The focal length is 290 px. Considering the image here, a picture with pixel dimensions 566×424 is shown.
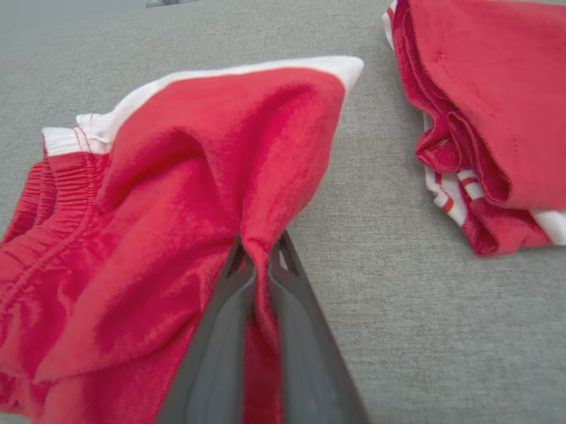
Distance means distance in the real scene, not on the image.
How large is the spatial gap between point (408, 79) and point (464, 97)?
0.042 metres

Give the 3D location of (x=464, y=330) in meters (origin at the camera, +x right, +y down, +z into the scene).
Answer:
(0.079, 0.051, 0.133)

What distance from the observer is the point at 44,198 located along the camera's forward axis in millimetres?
125

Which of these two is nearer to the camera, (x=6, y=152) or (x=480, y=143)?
(x=480, y=143)

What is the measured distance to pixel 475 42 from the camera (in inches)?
6.45

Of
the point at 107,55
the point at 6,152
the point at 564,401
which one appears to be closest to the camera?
the point at 564,401

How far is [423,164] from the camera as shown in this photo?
0.549 feet

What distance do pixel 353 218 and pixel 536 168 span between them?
0.248 ft

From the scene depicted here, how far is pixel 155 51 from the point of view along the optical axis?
224mm

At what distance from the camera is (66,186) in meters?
0.123

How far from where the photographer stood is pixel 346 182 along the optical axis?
16.3 centimetres

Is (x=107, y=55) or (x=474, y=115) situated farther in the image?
(x=107, y=55)

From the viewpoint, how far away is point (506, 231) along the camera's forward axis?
0.131 metres

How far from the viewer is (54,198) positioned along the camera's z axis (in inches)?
4.95

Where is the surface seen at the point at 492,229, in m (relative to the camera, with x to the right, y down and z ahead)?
(0.090, 0.007, 0.133)

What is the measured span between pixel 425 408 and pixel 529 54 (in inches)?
7.20

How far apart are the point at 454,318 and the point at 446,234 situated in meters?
0.040

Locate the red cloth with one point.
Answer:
(158, 235)
